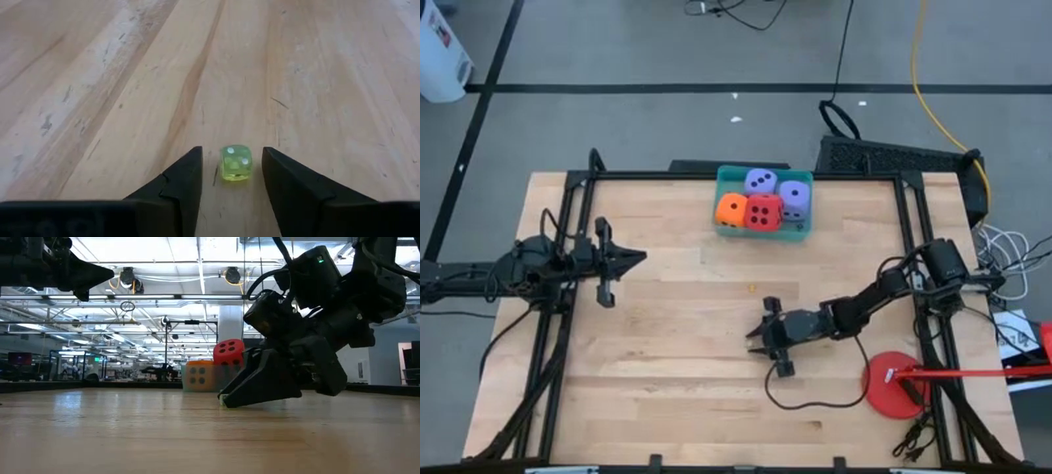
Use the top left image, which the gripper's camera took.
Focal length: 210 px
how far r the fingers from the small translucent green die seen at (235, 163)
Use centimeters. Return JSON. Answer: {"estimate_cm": 0.9}
